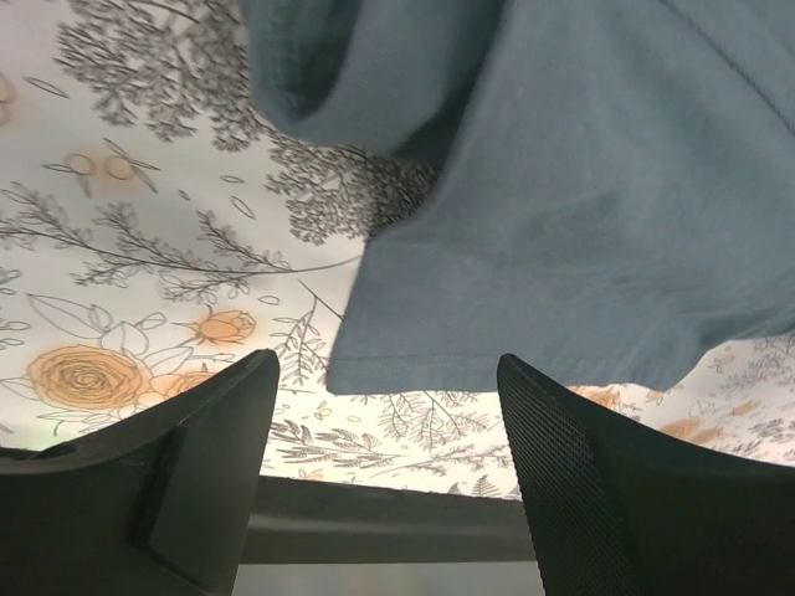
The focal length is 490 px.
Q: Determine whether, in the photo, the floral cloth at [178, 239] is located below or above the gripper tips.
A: Above.
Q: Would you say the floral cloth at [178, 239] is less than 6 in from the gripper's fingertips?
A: Yes.
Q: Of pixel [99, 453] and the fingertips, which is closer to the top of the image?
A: The fingertips.
